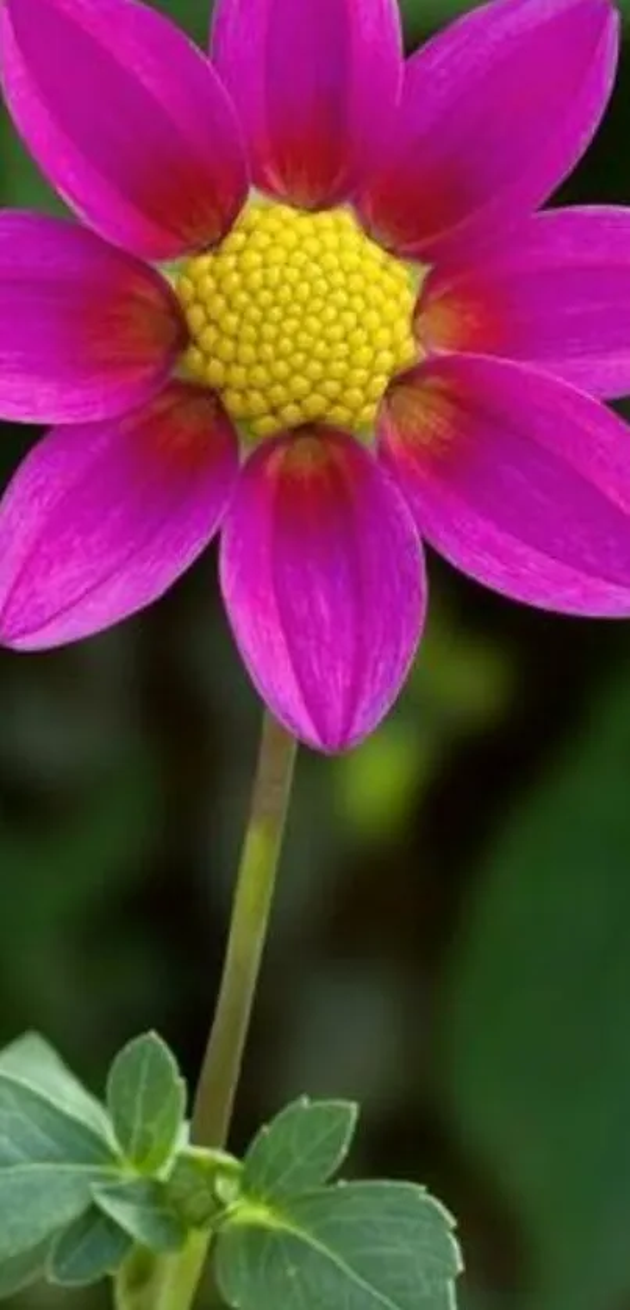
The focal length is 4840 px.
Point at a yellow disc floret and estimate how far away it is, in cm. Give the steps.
Location: (299, 319)
Edges: (177, 285), (415, 354)
Span in pixels = sqrt((415 - 177)^2 + (354 - 285)^2) = 248 px
Actual span: about 2.1 cm
Depth = focal length * actual span / span in pixels = 4840 * 2.1 / 248 = 41.0 cm
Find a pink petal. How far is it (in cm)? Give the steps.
Location: (324, 585)
Edges: (305, 429), (340, 748)
Span in pixels = sqrt((340 - 305)^2 + (748 - 429)^2) = 321 px
Actual span: about 2.7 cm
Depth = focal length * actual span / span in pixels = 4840 * 2.7 / 321 = 40.7 cm
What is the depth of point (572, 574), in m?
0.41
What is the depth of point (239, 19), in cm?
40.9
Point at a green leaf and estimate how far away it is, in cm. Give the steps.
Location: (146, 1101)
Edges: (144, 1035), (149, 1171)
Span in pixels = sqrt((149 - 144)^2 + (1171 - 1035)^2) = 136 px
Actual span: about 1.2 cm
Depth = focal length * actual span / span in pixels = 4840 * 1.2 / 136 = 42.7 cm
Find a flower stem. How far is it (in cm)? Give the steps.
Location: (246, 937)
Edges: (208, 1143), (280, 727)
Span in pixels = sqrt((280 - 208)^2 + (1143 - 727)^2) = 422 px
Actual span: about 3.7 cm
Depth = focal length * actual span / span in pixels = 4840 * 3.7 / 422 = 42.4 cm
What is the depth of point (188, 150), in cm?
41.5
